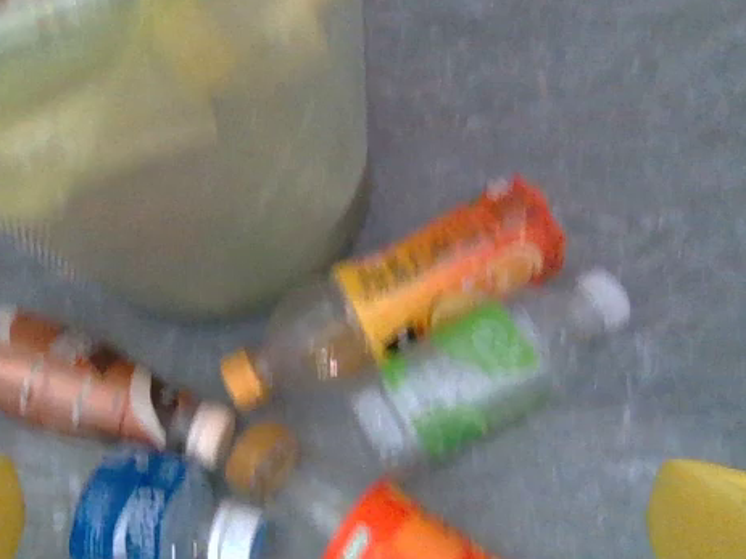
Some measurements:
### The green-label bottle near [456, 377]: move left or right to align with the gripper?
Left

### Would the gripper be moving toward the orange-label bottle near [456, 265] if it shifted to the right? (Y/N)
Y

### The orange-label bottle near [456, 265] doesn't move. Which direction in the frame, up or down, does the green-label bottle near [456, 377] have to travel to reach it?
Up

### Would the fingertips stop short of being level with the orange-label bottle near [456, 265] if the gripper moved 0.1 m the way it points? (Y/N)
Y

